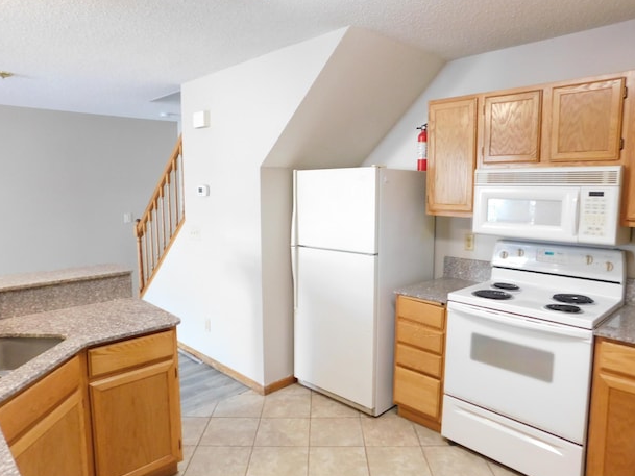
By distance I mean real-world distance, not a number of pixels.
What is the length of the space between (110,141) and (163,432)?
4.25m

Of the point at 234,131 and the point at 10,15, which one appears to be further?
the point at 234,131

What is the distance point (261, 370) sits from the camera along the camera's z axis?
10.7 feet

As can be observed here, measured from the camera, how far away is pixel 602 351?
1990mm

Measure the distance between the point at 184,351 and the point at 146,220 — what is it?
1.52m

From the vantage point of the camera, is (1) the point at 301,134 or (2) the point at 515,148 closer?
(2) the point at 515,148

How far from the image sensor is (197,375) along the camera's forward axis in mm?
3593

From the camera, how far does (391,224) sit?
111 inches

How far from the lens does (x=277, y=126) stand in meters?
2.91

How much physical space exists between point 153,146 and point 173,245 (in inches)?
88.2

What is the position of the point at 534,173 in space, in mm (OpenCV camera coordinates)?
(1151, -343, 2364)

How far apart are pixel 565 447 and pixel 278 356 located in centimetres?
190

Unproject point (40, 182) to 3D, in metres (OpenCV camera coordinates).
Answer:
(-3.09, -0.62, 5.01)

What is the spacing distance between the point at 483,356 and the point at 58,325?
6.95 feet

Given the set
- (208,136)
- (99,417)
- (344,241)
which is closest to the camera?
(99,417)

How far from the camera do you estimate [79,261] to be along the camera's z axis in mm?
5349

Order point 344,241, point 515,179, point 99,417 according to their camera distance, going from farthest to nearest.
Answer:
1. point 344,241
2. point 515,179
3. point 99,417

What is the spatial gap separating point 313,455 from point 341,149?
206 centimetres

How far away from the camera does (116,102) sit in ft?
14.9

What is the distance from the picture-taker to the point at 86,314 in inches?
89.3

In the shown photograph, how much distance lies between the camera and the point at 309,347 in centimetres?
322

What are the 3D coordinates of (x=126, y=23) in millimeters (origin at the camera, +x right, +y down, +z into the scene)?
(-994, -1119, 2333)

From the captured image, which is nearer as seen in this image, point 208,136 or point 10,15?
point 10,15
